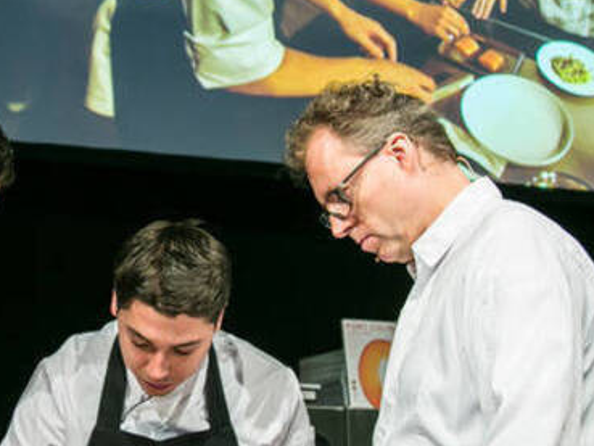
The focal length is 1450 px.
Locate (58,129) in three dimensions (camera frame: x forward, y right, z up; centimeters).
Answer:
(350, -58, 23)

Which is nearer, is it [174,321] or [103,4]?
[174,321]

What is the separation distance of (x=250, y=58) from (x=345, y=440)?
39.7 inches

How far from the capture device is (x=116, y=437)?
287 cm

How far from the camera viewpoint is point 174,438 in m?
2.90

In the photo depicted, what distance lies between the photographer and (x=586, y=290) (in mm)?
2003

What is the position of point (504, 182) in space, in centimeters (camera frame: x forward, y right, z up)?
(388, 54, 11)

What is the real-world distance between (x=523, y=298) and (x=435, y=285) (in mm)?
233

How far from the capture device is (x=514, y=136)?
395 centimetres

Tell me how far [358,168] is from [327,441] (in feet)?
4.45

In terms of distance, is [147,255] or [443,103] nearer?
[147,255]

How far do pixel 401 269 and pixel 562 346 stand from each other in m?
2.12

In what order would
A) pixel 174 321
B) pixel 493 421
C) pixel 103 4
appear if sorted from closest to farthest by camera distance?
pixel 493 421 < pixel 174 321 < pixel 103 4

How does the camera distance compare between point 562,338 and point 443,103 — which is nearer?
point 562,338

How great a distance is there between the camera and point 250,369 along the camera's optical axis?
3.06m

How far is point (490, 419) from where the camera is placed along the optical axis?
1.90 m

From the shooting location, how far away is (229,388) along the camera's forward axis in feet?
9.84

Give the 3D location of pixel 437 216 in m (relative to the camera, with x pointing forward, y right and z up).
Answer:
(2.17, 0.20, 0.01)

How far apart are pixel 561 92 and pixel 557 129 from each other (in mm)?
115

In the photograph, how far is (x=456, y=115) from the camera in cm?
389

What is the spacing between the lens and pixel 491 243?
1979mm

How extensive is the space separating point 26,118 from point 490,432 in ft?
6.33

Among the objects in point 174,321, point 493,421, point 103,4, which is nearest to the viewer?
point 493,421
